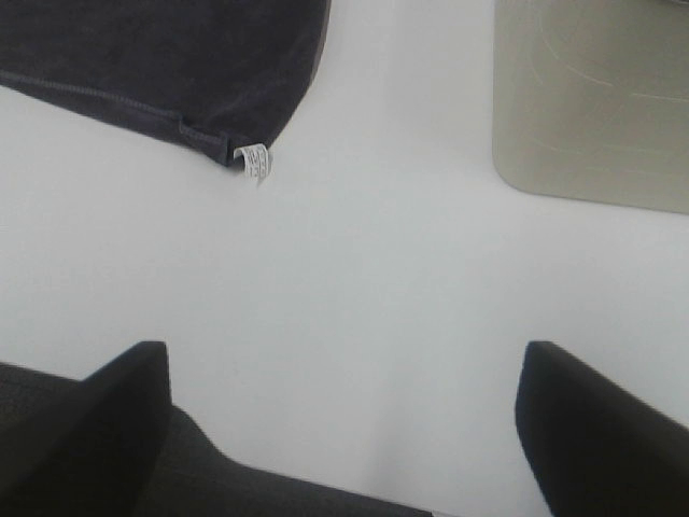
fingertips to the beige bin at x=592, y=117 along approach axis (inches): 8.4
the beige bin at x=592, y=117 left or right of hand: right
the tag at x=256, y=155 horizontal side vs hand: left
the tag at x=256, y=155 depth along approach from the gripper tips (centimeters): 29.4
